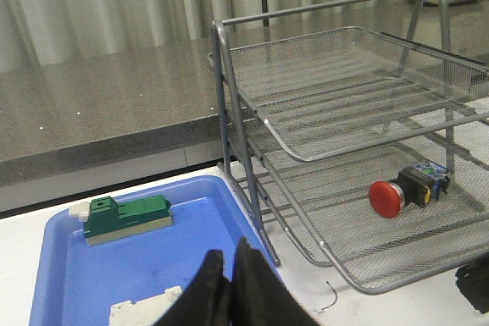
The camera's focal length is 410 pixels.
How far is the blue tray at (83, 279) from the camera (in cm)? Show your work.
True span ≈ 30.4 cm
Edge pixels: (29, 325), (226, 188)
Span in the image = √((226 − 29)² + (325 − 188)²) = 240 px
Distance = focal length × true span ÷ span in the image = 410 × 30.4 ÷ 240 = 51.9 cm
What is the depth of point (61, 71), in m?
1.090
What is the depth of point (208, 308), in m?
0.085
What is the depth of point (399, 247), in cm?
48.9
